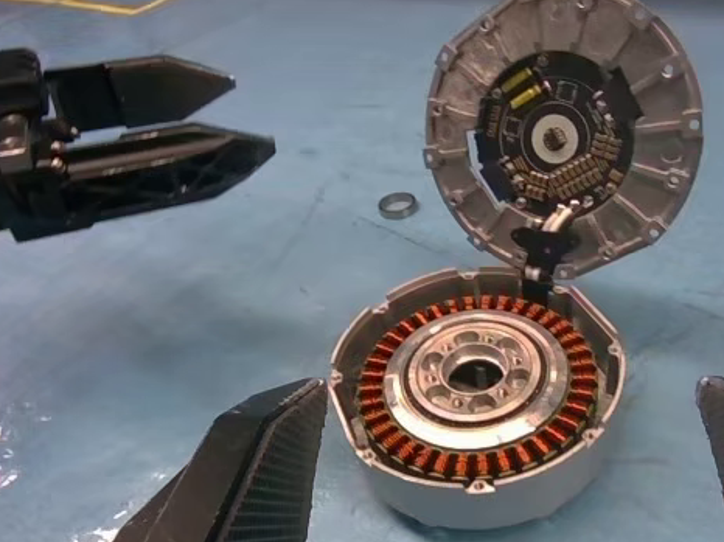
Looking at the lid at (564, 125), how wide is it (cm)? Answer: 9.0 centimetres
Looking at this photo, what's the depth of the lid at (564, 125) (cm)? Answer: 19.7 centimetres
